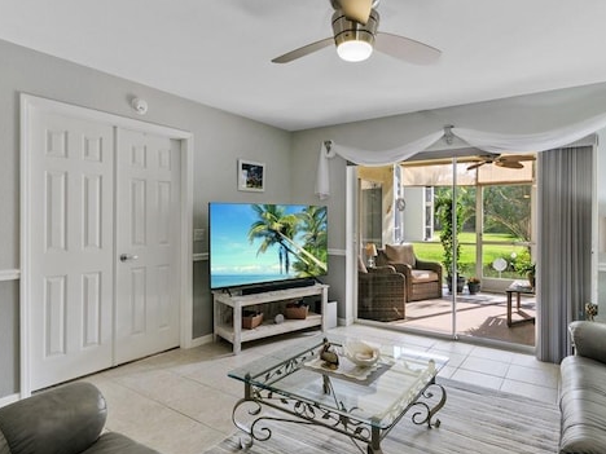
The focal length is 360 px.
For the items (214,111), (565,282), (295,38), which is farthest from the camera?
(214,111)

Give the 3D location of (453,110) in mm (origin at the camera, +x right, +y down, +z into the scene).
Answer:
(1571, -1204, 3696)

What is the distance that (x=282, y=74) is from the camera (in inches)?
118

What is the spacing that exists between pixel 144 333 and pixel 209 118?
2.22m

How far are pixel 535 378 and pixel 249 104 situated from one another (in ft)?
11.9

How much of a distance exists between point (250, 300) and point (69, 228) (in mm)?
1621

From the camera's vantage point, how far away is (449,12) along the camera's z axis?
2055 mm

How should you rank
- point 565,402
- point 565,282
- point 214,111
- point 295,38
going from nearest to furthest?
point 565,402, point 295,38, point 565,282, point 214,111

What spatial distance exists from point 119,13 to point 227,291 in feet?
8.10

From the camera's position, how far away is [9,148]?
8.57 ft

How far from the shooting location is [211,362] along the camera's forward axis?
3271mm

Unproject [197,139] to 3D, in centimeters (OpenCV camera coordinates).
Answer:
(-105, -88, 376)

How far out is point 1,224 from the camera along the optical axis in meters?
2.57

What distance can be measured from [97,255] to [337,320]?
103 inches

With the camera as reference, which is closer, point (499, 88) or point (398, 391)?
point (398, 391)

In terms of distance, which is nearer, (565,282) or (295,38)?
(295,38)

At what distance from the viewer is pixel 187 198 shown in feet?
12.0

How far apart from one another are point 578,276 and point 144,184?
13.1 ft

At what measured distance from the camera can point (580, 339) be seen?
82.5 inches

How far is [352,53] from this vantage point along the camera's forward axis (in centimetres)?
182

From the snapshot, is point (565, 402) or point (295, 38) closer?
point (565, 402)

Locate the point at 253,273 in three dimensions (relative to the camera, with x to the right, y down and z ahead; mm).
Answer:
(-512, 493, 3815)

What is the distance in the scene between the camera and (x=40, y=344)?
279 cm
